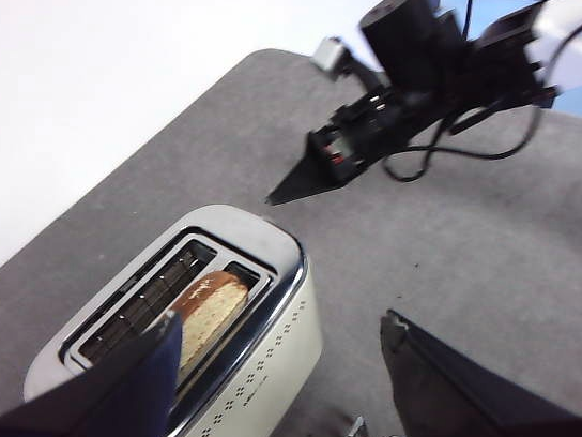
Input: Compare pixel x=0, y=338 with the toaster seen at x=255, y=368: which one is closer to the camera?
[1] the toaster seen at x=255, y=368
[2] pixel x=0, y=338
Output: 1
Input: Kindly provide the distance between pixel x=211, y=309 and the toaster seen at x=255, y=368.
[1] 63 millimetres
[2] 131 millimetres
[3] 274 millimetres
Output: 1
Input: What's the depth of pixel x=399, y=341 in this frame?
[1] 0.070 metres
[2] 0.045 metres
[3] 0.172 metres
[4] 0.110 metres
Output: 4
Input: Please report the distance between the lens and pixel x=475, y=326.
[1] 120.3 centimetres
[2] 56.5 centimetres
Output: 2
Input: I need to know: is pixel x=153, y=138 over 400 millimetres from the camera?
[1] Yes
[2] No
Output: 1
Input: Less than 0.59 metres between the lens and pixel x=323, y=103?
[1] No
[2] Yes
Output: 1
